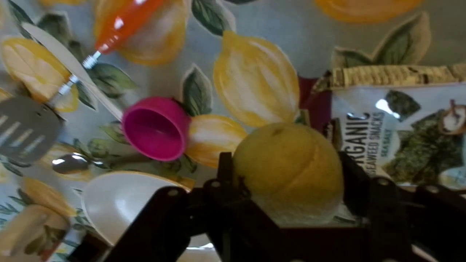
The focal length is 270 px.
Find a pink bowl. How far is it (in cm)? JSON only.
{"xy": [156, 121], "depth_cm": 25.5}
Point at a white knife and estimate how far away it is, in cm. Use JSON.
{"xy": [80, 76], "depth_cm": 24.6}
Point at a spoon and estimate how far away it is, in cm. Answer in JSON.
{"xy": [71, 163], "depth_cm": 32.4}
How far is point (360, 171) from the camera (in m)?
0.135
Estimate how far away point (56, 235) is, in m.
0.429
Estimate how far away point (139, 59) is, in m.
0.230
